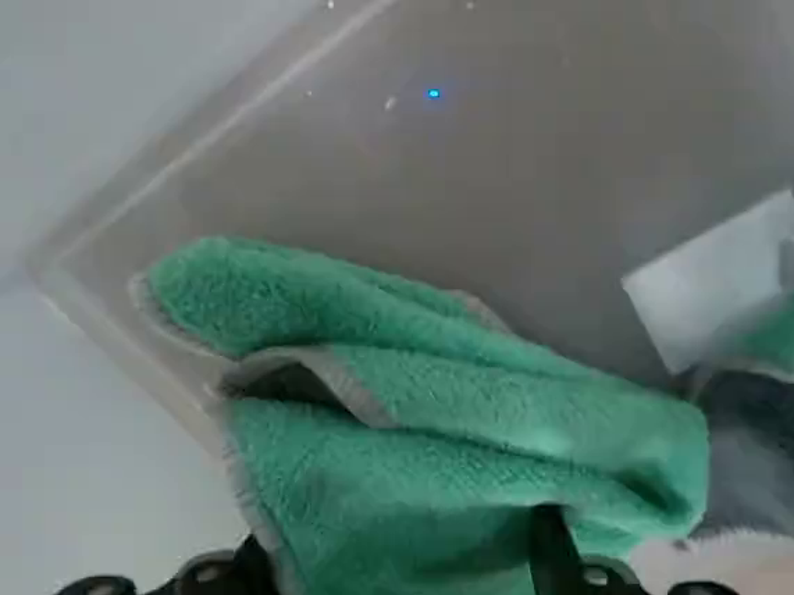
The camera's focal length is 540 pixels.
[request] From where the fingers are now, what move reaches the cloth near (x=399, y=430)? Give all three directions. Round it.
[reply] Left: 0 centimeters / up: 4 centimeters / back: 4 centimeters.
